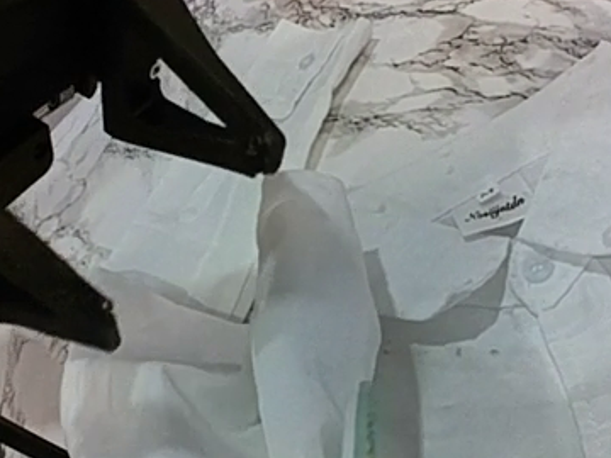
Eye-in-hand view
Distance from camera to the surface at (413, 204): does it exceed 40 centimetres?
no
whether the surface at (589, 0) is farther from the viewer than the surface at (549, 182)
yes
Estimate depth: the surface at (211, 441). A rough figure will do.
20 centimetres
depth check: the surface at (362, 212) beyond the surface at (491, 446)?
yes
